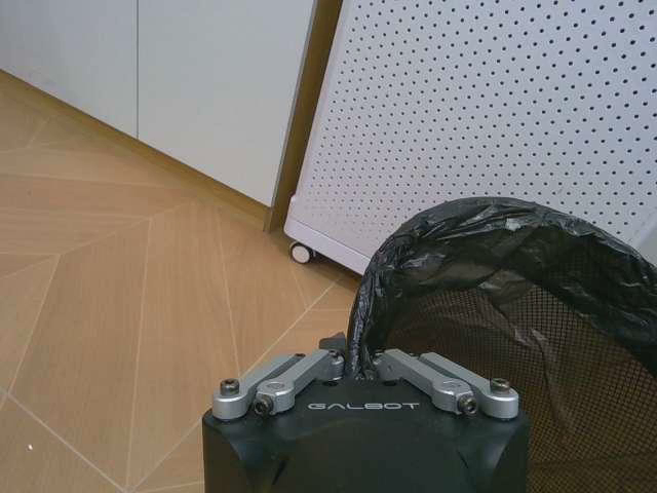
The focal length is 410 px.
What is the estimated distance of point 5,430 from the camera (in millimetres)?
454

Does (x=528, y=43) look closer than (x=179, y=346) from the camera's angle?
Yes

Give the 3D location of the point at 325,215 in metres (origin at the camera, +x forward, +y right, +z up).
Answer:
(0.777, -0.008, 0.072)

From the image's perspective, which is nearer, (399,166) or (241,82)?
(399,166)

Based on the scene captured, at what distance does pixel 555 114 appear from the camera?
54.1cm

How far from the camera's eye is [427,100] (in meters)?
0.606

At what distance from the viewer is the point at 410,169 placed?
0.664m

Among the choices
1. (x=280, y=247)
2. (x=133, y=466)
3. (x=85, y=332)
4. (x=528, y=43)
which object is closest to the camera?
(x=133, y=466)

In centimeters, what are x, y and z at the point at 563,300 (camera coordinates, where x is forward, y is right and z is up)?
(25.2, 14.6, -3.0)

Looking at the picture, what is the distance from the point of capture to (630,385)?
0.786 ft

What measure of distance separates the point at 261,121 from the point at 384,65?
28.2cm

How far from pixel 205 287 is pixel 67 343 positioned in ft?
0.758

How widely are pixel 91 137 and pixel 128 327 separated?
0.720m

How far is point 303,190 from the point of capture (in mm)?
779

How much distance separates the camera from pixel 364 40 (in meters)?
0.611

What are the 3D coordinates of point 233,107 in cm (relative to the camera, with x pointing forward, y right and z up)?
(80.8, -19.4, 29.2)

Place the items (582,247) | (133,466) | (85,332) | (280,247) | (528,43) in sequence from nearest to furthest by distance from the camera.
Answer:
1. (582,247)
2. (133,466)
3. (528,43)
4. (85,332)
5. (280,247)

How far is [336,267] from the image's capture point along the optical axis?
2.917 ft

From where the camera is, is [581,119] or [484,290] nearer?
[484,290]

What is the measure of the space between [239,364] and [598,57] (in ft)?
2.090

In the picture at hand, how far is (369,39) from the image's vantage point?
608 millimetres

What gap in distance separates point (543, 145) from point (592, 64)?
0.360 feet

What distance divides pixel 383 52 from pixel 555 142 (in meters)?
0.281
